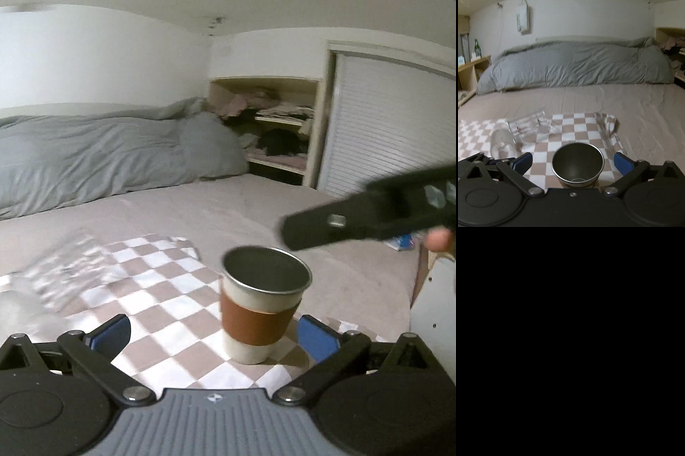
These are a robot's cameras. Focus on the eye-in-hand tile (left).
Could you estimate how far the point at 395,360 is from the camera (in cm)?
6.5

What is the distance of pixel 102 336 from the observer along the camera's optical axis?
0.326 feet

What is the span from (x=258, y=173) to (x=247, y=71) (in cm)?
65.3

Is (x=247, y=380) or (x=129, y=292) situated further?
(x=129, y=292)

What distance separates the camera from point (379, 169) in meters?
1.090

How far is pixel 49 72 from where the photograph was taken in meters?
0.869

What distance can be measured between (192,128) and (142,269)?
1222 millimetres

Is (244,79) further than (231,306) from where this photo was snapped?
Yes

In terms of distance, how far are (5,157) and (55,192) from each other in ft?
0.842

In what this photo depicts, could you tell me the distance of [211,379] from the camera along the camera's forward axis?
21.2cm

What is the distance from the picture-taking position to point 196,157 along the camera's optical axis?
1.245 meters

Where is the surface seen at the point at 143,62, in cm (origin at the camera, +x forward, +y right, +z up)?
(122.0, -46.2, 96.1)

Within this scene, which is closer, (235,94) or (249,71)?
(249,71)

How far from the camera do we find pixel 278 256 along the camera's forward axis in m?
0.250

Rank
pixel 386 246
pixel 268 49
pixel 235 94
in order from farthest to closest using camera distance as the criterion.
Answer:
pixel 235 94 → pixel 268 49 → pixel 386 246

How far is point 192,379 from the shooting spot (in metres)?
0.208

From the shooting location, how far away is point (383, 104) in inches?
39.49

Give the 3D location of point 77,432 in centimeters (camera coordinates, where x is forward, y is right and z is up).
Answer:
(3.6, -3.2, -4.2)

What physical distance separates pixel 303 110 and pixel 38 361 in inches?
60.26

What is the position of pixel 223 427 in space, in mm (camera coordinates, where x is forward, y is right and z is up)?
(45, 0, -43)

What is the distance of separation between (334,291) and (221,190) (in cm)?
74.7

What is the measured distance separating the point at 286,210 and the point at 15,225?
3.139 ft

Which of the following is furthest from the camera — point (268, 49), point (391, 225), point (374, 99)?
point (268, 49)
